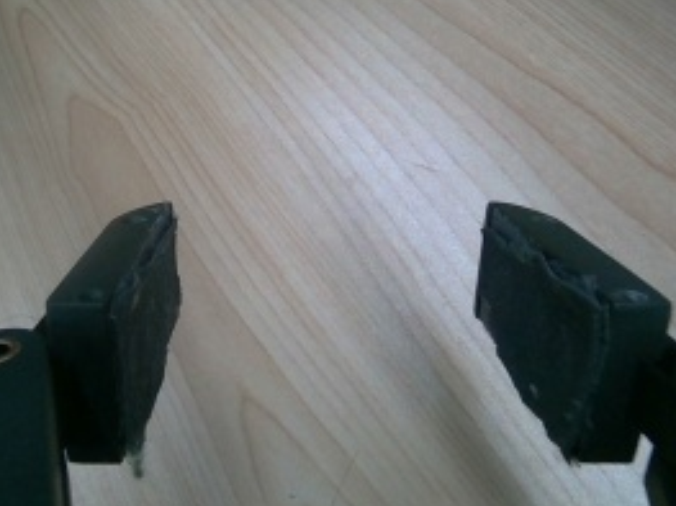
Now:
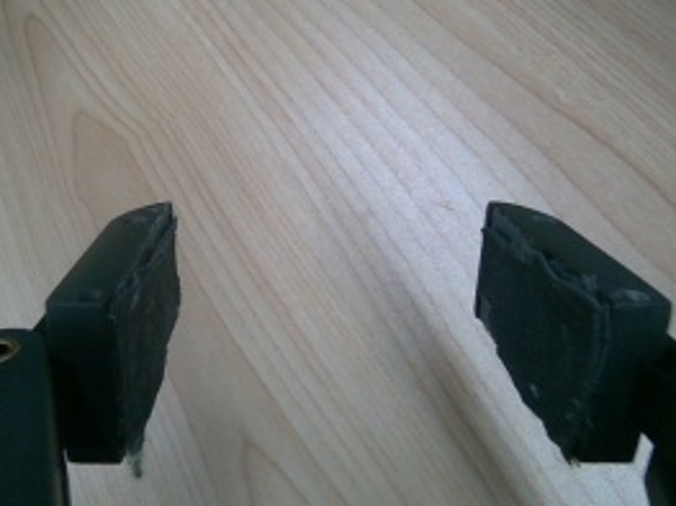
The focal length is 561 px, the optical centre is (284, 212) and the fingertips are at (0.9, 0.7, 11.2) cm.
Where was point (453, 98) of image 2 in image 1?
[431, 67]
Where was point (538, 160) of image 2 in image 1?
[513, 121]
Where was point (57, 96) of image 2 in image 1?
[51, 82]
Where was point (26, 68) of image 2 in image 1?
[21, 57]
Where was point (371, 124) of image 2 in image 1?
[354, 95]
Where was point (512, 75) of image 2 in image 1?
[487, 44]
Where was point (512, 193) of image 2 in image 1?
[490, 153]
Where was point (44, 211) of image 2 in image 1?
[42, 191]
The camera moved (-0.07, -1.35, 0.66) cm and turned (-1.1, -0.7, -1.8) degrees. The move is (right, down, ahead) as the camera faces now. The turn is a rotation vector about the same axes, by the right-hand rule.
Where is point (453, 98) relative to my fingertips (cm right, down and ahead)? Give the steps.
Same point in image 1: (431, 67)
Lens distortion: small
With the camera's turn undone = (431, 67) rotated by (1.1, 0.7, 1.8) degrees = (444, 60)
Parallax in y = 60 - 98 = -38 px
Pixels from centre = 60 - 212 = -152 px
Depth = (focal length * move down - pixels from centre * move ahead) / parallax = (561 * (-1.35) - (-152) * 0.66) / (-38) = (-757.35 - (-100.32)) / (-38) = -657.03 / (-38) = 17.3 cm
Right of the camera = (x - centre x) * depth / focal length = (453 - 284) * 17.3 / 561 = 5.2 cm
Down from the camera = (y - centre y) * depth / focal length = (98 - 212) * 17.3 / 561 = -3.5 cm
From the fingertips = (right, down, depth) - fingertips = (5.2, -3.5, 17.3) - (0.9, 0.7, 11.2) = (4.3, -4.2, 6.1) cm
Would the fingertips close on that exact spot? no
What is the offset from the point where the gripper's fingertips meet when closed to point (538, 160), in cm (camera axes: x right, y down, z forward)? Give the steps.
Same point in image 1: (513, 121)
Lens distortion: small
With the camera's turn undone = (513, 121) rotated by (1.1, 0.7, 1.8) degrees = (525, 117)
Parallax in y = 117 - 160 = -43 px
Pixels from centre = 117 - 212 = -95 px
Depth = (focal length * move down - pixels from centre * move ahead) / parallax = (561 * (-1.35) - (-95) * 0.66) / (-43) = (-757.35 - (-62.7)) / (-43) = -694.65 / (-43) = 16.2 cm
Right of the camera = (x - centre x) * depth / focal length = (538 - 284) * 16.2 / 561 = 7.3 cm
Down from the camera = (y - centre y) * depth / focal length = (160 - 212) * 16.2 / 561 = -1.5 cm
From the fingertips = (right, down, depth) - fingertips = (7.3, -1.5, 16.2) - (0.9, 0.7, 11.2) = (6.4, -2.2, 5.0) cm
Would the fingertips close on that exact spot? no
